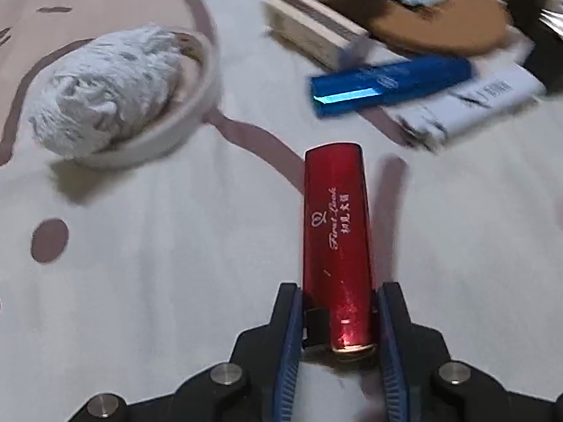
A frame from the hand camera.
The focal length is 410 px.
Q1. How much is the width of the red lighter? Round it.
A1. 2cm.

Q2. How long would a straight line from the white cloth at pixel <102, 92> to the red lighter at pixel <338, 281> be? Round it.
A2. 11cm.

